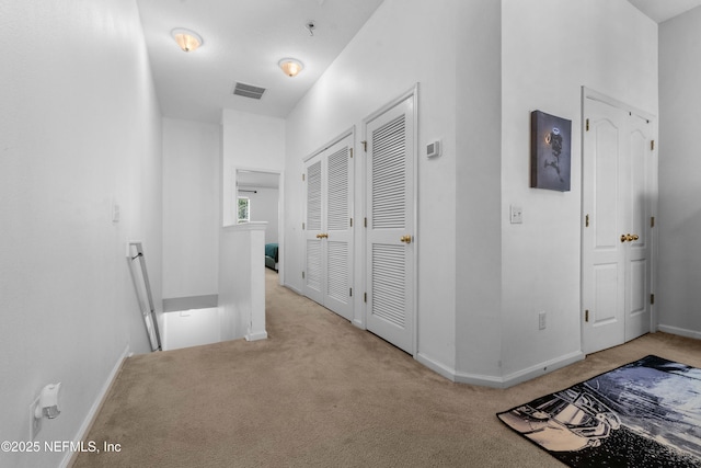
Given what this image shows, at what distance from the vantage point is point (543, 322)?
2074 millimetres

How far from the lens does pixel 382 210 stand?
2.77 metres

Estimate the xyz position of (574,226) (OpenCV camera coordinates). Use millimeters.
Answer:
(1642, -56, 2246)

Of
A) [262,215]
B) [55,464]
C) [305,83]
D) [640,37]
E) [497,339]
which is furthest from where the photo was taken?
[262,215]

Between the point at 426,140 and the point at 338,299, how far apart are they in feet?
6.79

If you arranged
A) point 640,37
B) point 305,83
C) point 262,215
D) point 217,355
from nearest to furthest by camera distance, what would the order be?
point 217,355
point 640,37
point 305,83
point 262,215

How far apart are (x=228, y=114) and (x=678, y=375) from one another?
6024 millimetres

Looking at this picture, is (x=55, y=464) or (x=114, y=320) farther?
(x=114, y=320)

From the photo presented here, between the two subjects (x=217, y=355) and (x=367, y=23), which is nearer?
(x=217, y=355)

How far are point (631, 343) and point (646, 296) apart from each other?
0.56 metres

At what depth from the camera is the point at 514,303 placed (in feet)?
6.34

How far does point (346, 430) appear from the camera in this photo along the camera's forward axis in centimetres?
150

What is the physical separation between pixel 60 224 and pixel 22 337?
0.46 metres

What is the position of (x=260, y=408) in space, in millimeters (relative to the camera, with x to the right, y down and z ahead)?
(-496, 956, 1683)

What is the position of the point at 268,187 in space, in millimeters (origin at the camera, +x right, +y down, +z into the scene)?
(-3039, -1713, 11414)

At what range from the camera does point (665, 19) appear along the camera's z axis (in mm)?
2914

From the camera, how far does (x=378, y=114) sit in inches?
112

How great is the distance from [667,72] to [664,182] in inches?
40.7

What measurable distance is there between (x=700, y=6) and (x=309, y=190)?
14.2 feet

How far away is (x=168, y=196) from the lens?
5449 mm

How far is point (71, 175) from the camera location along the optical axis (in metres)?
1.31

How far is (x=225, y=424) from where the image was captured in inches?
60.6

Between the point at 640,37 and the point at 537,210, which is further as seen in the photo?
the point at 640,37
